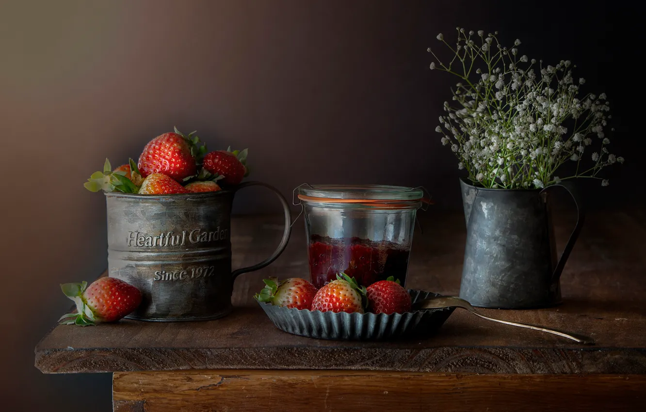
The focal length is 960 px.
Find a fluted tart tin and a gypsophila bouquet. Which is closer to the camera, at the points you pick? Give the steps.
Fluted tart tin: at (359, 322), depth: about 61.7 cm
Gypsophila bouquet: at (519, 116), depth: about 70.2 cm
Depths: 61.7 < 70.2
Closer: fluted tart tin
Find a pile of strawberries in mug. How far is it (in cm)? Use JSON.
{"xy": [173, 168], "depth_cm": 67.4}
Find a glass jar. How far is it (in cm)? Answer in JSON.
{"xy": [359, 231], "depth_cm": 69.4}
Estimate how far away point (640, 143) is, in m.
0.846
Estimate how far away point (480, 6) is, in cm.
83.9
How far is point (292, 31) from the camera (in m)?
0.846
